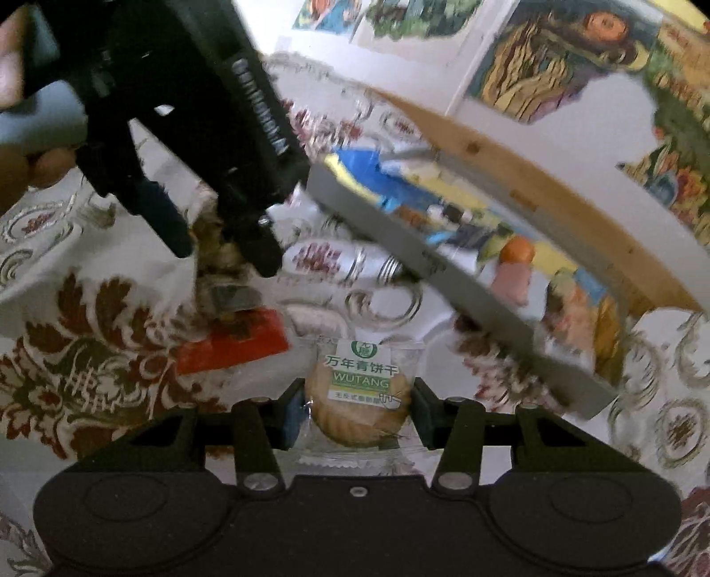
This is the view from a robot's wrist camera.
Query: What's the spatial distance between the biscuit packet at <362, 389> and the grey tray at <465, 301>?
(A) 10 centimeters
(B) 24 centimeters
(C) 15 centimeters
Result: C
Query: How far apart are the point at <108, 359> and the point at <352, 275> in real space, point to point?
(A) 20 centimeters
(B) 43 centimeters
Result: A
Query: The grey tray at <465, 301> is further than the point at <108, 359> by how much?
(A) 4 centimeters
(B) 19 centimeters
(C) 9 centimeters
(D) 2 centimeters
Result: C
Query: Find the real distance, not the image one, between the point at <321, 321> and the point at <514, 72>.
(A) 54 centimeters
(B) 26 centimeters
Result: A
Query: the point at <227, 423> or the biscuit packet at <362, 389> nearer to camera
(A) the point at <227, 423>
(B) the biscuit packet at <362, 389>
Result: A
